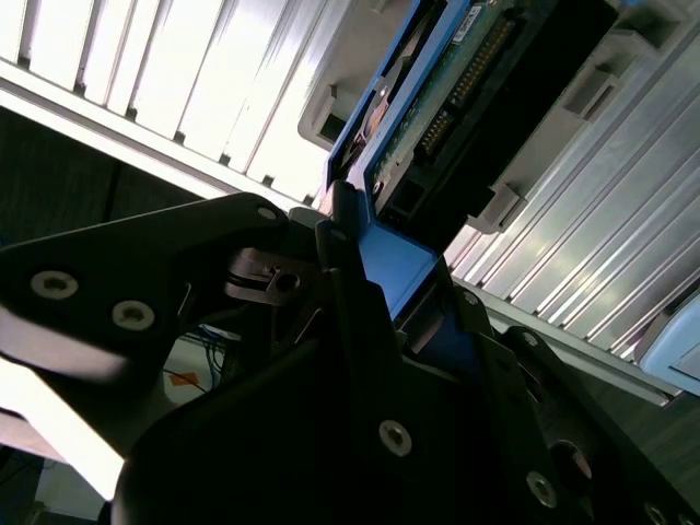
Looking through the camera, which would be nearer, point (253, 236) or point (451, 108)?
point (253, 236)

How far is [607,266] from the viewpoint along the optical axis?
1.461 ft

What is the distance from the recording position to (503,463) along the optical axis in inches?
2.82

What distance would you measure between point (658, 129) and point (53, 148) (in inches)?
53.37

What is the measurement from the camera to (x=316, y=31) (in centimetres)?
32.2

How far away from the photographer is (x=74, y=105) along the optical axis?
0.340 m

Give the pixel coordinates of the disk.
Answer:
(458,77)

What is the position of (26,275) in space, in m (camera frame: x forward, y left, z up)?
(0.069, 0.052, -0.002)

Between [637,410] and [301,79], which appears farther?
[637,410]

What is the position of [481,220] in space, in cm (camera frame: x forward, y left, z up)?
(39.8, -12.2, 3.7)

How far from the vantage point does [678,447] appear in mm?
2050

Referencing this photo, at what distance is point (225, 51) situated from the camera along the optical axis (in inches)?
12.88

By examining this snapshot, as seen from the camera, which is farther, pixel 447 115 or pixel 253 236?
pixel 447 115

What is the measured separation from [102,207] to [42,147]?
0.212 m

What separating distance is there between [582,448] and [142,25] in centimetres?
36.9

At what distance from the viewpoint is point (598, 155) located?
1.255 ft

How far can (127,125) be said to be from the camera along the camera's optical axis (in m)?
0.350

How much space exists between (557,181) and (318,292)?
36.3 centimetres
